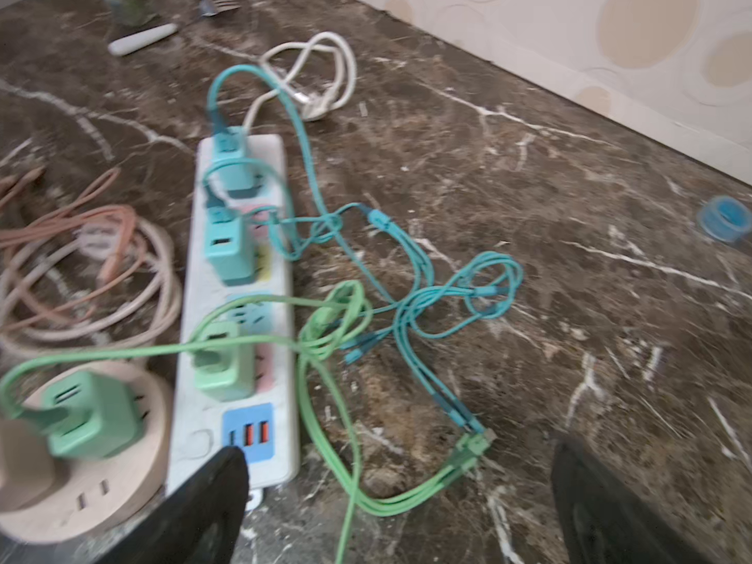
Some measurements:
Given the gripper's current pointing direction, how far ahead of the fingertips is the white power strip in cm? 10.9
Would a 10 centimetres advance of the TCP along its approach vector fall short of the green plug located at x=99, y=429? No
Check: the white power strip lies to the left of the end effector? Yes
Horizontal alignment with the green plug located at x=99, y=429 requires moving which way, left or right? left
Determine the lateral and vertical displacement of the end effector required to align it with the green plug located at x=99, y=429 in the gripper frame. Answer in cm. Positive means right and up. -16.8, -7.9
